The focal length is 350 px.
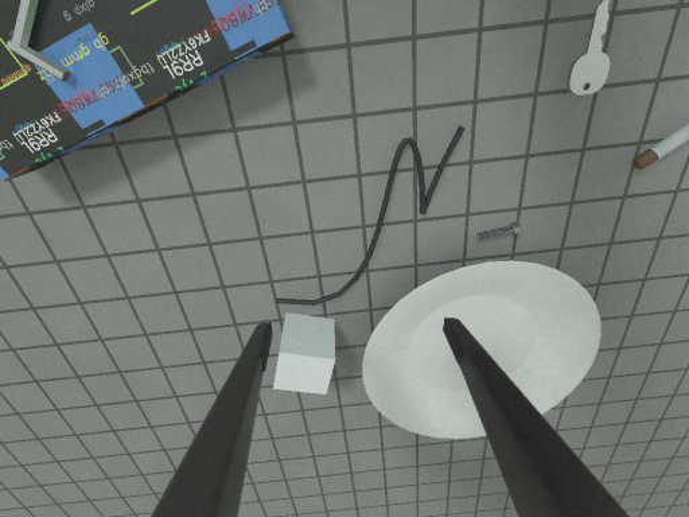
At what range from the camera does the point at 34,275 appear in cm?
25.1

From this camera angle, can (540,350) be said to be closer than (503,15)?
No

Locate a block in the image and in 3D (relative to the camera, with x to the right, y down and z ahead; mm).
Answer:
[306,354], at (-26, 66, 241)

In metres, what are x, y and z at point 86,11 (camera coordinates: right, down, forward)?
(-0.116, -0.111, 0.159)

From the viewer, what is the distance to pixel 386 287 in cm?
26.9

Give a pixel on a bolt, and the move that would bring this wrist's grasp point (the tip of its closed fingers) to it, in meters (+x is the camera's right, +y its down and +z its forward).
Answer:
(501, 230), offset (0.103, -0.045, 0.108)

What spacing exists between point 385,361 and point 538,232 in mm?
151

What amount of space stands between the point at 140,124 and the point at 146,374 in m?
0.208

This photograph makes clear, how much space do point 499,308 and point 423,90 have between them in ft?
0.571

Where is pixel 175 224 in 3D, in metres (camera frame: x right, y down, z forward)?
(-0.114, -0.023, 0.237)

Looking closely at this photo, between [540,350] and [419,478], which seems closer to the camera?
[540,350]

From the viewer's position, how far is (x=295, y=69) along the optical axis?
19.6 centimetres

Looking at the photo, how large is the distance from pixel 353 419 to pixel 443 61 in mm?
306

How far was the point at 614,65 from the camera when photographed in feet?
0.665

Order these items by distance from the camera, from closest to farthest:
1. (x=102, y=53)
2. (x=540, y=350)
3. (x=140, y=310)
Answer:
(x=102, y=53)
(x=140, y=310)
(x=540, y=350)

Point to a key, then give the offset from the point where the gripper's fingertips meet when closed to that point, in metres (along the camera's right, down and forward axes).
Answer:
(592,59), offset (0.134, -0.138, 0.062)

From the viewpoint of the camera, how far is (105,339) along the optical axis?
11.06 inches

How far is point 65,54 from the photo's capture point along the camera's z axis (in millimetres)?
166

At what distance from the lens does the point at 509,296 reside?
272 millimetres

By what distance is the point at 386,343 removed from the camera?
27.7cm

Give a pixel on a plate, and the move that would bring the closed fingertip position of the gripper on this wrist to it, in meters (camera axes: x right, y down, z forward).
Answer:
(509,325), offset (0.129, 0.028, 0.151)
